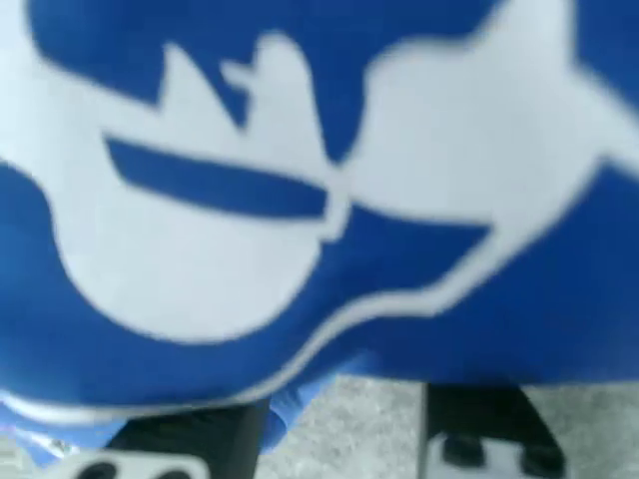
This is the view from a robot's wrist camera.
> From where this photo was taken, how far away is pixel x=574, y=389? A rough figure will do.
14 centimetres, roughly.
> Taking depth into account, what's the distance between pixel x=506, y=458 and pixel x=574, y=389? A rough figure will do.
Straight line: 9 centimetres.
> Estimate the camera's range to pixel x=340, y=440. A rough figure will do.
About 15 centimetres from the camera.
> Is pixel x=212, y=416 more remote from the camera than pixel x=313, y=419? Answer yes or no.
no
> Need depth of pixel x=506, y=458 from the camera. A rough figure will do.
Approximately 7 centimetres.
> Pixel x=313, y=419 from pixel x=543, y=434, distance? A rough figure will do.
About 8 centimetres apart.
